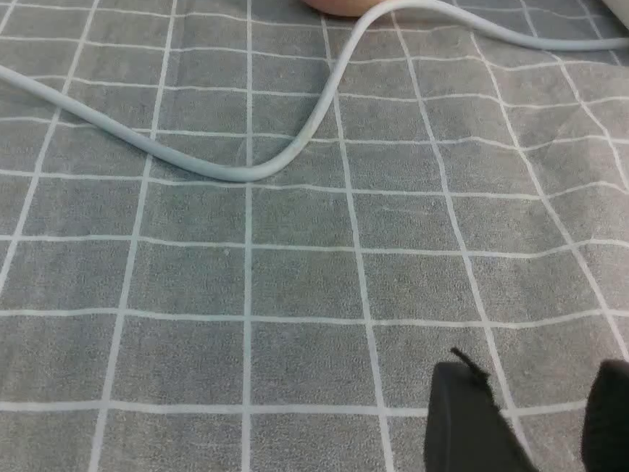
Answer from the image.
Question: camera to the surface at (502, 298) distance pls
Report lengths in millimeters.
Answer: About 272 mm

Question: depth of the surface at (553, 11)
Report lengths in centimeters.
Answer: About 46 cm

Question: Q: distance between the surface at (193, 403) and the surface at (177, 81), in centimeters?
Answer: About 19 cm

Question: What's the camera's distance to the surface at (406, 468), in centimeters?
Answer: About 21 cm

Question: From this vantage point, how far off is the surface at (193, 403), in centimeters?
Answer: About 21 cm

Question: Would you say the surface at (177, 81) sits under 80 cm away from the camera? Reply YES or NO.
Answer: YES

